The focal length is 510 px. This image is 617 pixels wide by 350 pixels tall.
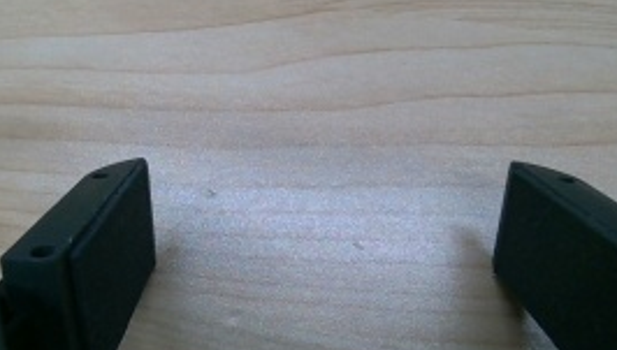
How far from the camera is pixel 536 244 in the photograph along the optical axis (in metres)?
0.082

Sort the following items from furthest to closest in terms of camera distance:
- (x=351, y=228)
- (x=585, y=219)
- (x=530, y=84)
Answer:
(x=530, y=84) > (x=351, y=228) > (x=585, y=219)

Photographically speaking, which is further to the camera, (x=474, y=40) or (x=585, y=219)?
(x=474, y=40)

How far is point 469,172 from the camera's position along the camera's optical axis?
0.371ft

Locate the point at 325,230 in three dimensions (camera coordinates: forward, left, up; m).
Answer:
(0.105, -0.003, -0.012)

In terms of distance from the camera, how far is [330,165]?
113 mm

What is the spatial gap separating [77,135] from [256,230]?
4.8 cm

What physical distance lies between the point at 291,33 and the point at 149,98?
0.132ft

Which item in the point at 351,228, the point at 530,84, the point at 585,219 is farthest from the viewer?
the point at 530,84

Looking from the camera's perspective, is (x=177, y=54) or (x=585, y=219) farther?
(x=177, y=54)

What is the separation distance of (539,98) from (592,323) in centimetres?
6.7

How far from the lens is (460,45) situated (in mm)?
132

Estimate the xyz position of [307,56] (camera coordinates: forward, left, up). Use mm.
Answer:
(128, 0, 30)

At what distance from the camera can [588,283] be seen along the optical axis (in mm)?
72

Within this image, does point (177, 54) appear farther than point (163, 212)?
Yes

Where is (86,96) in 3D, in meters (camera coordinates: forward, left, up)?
(0.120, 0.054, 0.019)

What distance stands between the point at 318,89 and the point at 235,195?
1.36 inches

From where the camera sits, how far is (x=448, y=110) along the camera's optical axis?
0.398 ft

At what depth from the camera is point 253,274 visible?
10.0 centimetres

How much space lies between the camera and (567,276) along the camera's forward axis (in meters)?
0.076

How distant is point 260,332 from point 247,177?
34mm

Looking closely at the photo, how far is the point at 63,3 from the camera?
135mm
